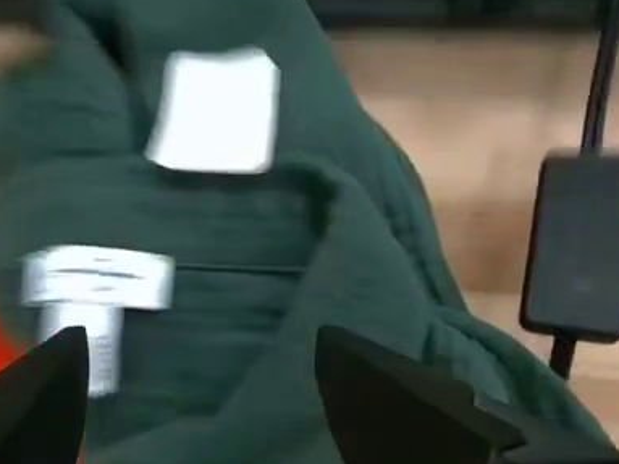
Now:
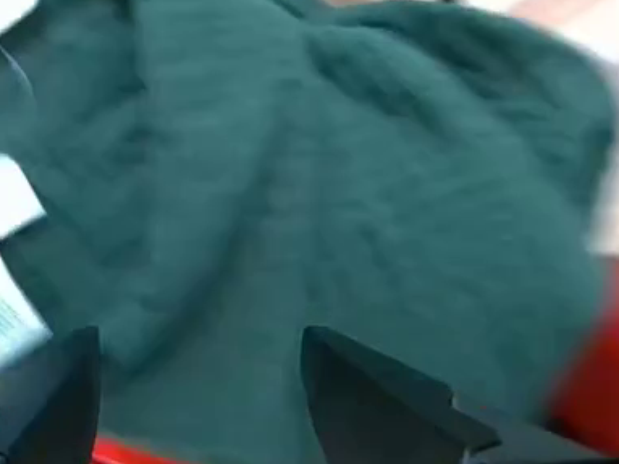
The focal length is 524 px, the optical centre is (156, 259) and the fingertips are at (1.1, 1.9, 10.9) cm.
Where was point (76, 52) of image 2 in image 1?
[263, 223]
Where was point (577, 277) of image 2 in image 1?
out of view
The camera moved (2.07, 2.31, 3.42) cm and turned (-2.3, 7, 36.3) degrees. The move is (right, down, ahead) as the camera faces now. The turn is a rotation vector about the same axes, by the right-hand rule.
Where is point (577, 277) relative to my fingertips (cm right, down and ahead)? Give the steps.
Same point in image 1: out of view, so can't triangulate
Depth by eye ≈ 12.5 cm
Right of the camera ≈ 10.2 cm
Down from the camera ≈ 0.4 cm
From the fingertips = (right, down, depth) − fingertips = (10.2, 0.4, 12.5) − (1.1, 1.9, 10.9) = (9.1, -1.5, 1.6) cm
Would closing now pinch that exact spot? no
